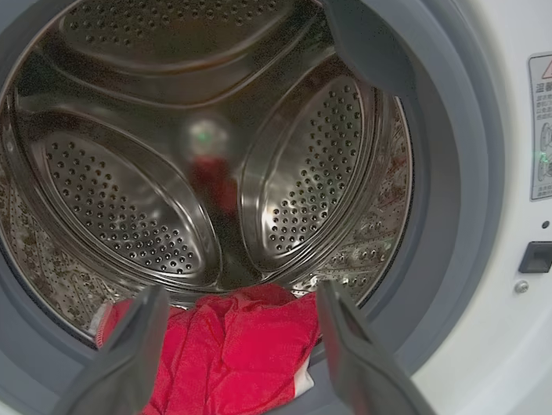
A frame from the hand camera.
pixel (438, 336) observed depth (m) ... 0.26
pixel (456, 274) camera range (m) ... 0.24
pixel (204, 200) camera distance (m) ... 0.57
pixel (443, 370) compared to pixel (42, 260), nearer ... pixel (443, 370)
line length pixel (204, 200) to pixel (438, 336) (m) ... 0.39
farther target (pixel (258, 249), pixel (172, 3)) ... pixel (258, 249)
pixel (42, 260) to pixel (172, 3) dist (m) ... 0.36
